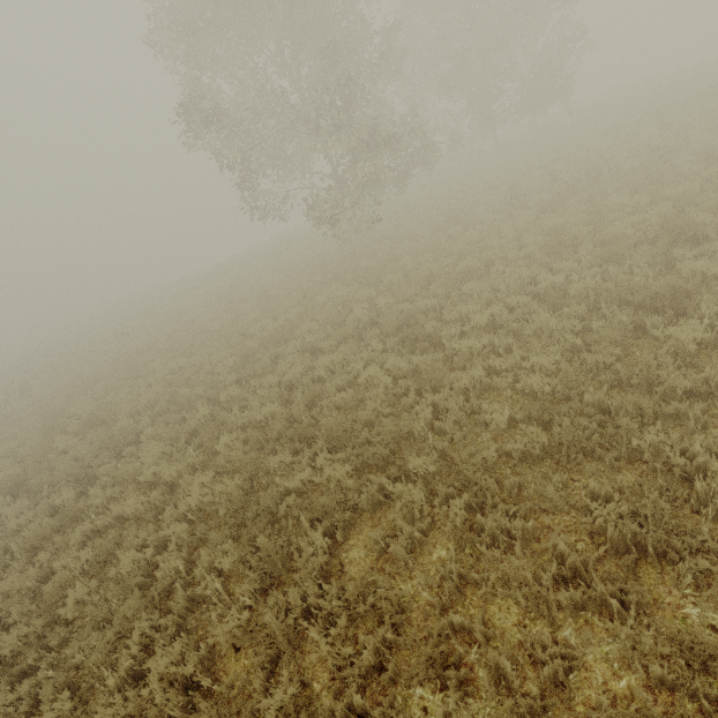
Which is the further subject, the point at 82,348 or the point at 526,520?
the point at 82,348

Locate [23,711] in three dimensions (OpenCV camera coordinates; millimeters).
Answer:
(-4199, 4414, 4587)

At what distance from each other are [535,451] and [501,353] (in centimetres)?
241

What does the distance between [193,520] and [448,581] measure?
4.71 m

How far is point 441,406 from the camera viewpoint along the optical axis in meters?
6.15

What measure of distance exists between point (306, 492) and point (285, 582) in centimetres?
141

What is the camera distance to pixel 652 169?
11.3 meters

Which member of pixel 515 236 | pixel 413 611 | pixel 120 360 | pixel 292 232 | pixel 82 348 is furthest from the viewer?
pixel 292 232

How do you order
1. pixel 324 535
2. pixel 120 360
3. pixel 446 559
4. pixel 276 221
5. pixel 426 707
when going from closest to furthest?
pixel 426 707 < pixel 446 559 < pixel 324 535 < pixel 120 360 < pixel 276 221

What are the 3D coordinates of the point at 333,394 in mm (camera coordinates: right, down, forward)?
(-548, 741, 7784)

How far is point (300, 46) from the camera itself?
57.9 ft

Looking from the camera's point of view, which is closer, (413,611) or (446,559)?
(413,611)

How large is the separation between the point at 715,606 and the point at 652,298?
4772 millimetres

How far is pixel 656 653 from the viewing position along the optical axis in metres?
2.85

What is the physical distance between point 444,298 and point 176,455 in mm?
7294

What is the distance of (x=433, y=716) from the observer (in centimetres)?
324

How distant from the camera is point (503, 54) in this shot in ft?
72.6

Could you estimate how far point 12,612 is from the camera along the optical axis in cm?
578

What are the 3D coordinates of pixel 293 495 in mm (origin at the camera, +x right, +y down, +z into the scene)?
(-992, 2079, 5609)

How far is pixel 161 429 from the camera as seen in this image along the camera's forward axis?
31.2ft

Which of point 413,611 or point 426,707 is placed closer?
point 426,707

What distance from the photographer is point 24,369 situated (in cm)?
2452

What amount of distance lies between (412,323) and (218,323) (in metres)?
10.5
